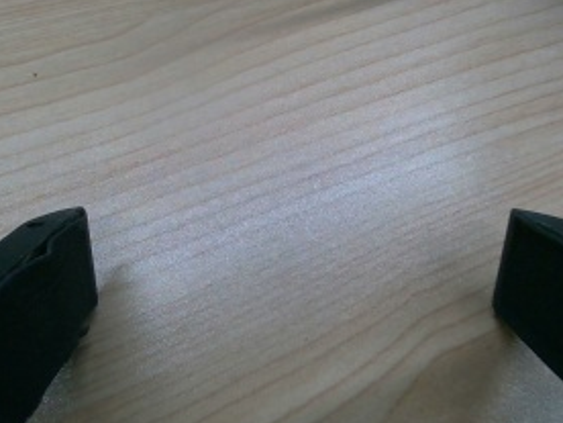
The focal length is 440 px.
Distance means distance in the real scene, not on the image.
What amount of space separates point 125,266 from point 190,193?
0.02 metres

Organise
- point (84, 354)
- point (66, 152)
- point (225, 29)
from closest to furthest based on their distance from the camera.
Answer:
point (84, 354), point (66, 152), point (225, 29)

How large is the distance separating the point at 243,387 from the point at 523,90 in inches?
4.44

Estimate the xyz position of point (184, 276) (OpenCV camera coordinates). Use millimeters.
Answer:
(-23, 15, 103)

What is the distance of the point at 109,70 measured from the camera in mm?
128

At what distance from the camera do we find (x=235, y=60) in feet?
0.43

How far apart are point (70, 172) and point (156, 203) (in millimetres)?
25

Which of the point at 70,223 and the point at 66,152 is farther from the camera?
the point at 66,152

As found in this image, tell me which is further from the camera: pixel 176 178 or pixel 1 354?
pixel 176 178

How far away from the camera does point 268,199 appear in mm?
113

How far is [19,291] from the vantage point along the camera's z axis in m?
0.06

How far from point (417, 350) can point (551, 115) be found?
7.9 cm

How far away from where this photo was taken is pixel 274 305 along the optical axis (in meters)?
0.10

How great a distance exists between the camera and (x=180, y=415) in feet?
0.30

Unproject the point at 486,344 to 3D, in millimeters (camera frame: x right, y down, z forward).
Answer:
(45, 29, 101)

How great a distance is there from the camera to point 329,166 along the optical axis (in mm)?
118

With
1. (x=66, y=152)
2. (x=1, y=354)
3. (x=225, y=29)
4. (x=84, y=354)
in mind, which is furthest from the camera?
(x=225, y=29)

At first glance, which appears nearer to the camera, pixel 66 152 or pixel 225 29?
pixel 66 152

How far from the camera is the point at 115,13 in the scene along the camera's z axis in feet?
0.45

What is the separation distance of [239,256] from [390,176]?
0.147 ft

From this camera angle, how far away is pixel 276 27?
13.8 centimetres

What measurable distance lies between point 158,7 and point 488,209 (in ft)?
0.38

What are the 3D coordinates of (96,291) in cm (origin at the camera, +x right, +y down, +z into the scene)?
(-4.2, 1.8, 9.7)
